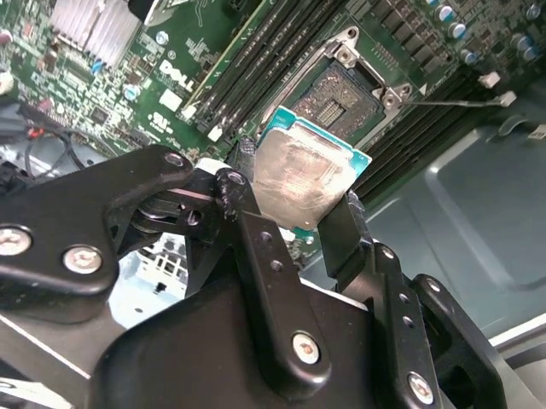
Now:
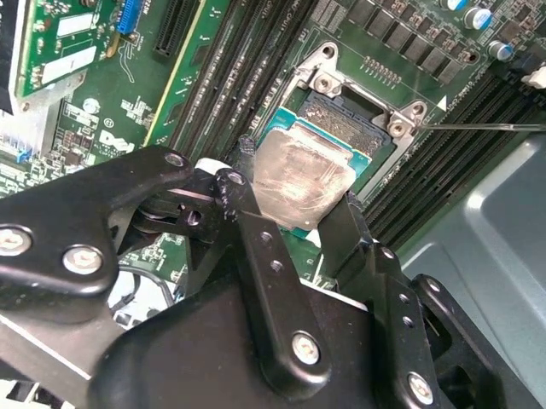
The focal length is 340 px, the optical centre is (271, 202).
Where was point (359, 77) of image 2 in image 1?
[369, 56]
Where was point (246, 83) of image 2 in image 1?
[287, 45]
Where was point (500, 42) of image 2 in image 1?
[468, 50]
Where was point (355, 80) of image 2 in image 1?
[366, 58]
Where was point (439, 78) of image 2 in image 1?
[424, 69]
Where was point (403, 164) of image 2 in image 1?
[387, 131]
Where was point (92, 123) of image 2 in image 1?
[158, 53]
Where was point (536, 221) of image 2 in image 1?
[472, 182]
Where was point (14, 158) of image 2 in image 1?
[82, 69]
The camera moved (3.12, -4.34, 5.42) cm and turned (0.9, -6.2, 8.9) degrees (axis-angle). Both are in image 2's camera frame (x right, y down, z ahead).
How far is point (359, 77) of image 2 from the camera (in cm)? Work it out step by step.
In image 1: (369, 56)
Lens distortion: small
Without the rotation = (369, 56) rotated by (-0.9, 6.2, -8.9) degrees = (385, 41)
Parallax in y = 41 - 77 = -36 px
Pixels from centre = 41 - 202 = -161 px
Depth = (focal length * move down - pixels from centre * move ahead) / parallax = (340 * (-4.34) - (-161) * 5.42) / (-36) = (-1475.6 - (-872.62)) / (-36) = -602.98 / (-36) = 16.7 cm
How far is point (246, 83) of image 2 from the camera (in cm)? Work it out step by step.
In image 1: (287, 45)
Lens distortion: small
Without the rotation = (287, 45) rotated by (-0.9, 6.2, -8.9) degrees = (300, 47)
Parallax in x = 300 - 246 = 54 px
Pixels from centre = 300 - 271 = 29 px
Depth = (focal length * move right - pixels from centre * move ahead) / parallax = (340 * 3.12 - 29 * 5.42) / 54 = (1060.8 - 157.18) / 54 = 903.62 / 54 = 16.7 cm
